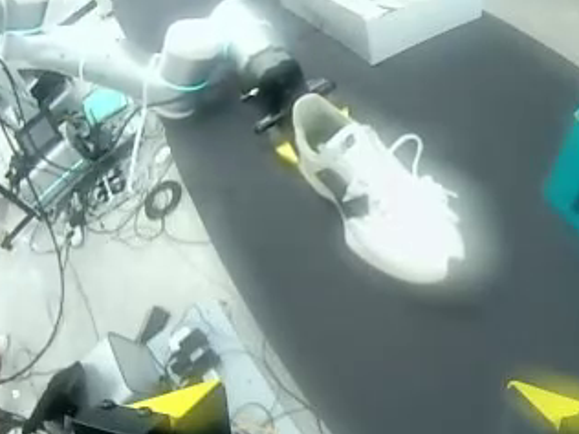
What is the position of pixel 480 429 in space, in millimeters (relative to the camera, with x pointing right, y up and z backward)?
(198, -231, -334)

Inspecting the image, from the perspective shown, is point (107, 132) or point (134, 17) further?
point (107, 132)

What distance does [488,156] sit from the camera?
49.6 cm

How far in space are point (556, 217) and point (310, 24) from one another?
0.637m

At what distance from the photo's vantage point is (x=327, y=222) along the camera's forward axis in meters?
0.518

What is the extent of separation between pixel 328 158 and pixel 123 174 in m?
1.708

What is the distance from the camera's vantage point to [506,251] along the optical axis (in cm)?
42.2

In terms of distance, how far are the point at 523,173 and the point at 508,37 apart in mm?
347

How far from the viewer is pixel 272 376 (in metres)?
1.100

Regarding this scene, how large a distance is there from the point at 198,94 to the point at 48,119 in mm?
1533

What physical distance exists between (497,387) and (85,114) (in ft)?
8.160

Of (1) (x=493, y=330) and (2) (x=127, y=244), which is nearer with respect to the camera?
(1) (x=493, y=330)

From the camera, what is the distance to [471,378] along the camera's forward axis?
365 mm

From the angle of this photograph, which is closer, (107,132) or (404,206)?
(404,206)

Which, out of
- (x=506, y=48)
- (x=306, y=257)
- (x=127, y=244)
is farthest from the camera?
(x=127, y=244)

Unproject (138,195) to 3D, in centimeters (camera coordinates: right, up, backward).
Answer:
(-74.4, 11.5, -179.3)

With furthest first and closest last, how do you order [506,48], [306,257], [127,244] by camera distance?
[127,244] → [506,48] → [306,257]

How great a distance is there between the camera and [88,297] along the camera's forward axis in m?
1.595

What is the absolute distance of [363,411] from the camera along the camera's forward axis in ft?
1.267

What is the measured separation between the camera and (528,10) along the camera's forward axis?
1.826 m

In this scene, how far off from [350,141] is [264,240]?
0.187m

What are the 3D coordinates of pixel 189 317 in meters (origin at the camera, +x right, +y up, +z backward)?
(-0.350, -0.332, -1.261)

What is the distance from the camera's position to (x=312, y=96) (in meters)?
0.481
